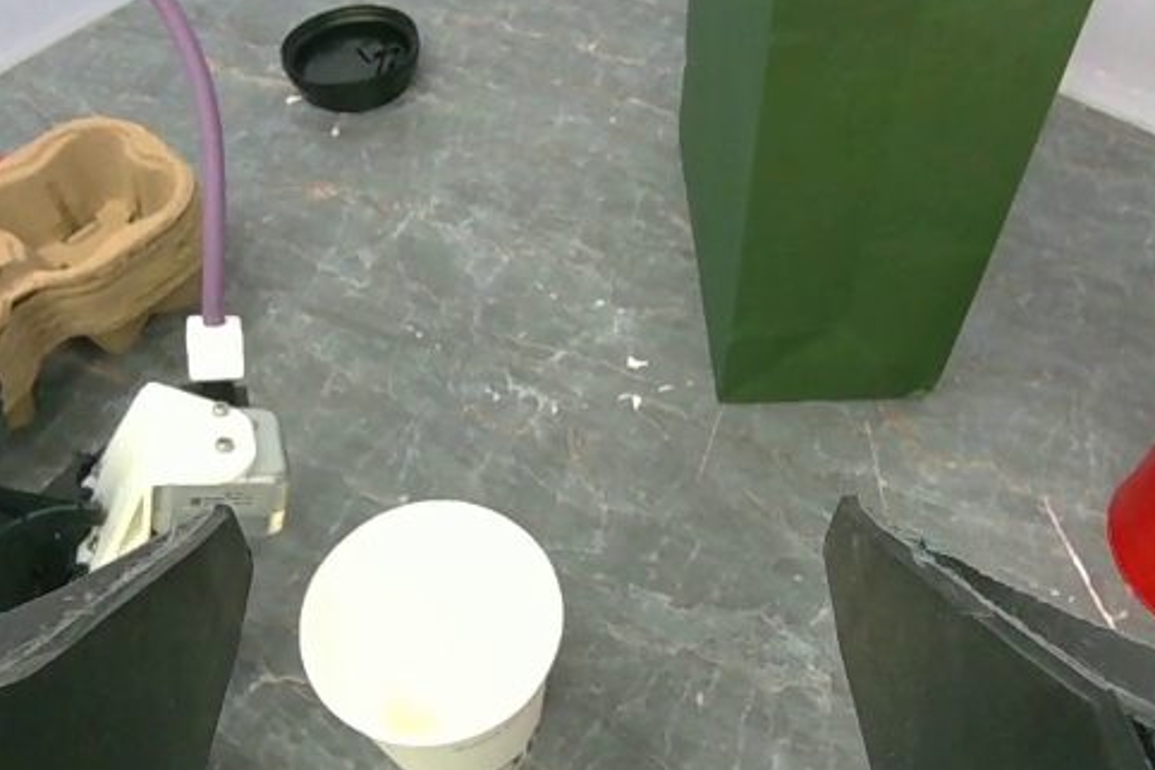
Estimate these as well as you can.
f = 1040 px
Q1. i need the depth for the black lid at (357,46)
Tell me briefly.
A1. 69.9cm from the camera.

Q2. How wide is the black lid at (357,46), so I know how far to open the claw? Tell me briefly.
A2. Somewhere near 9.3cm.

Q3. What's the depth to the white paper cup at (434,601)? Tell me briefly.
A3. 36.0cm or so.

Q4. I'd like to know the distance between the black lid at (357,46) and the white paper cup at (434,601). Tell me briefly.
A4. approx 47.1cm

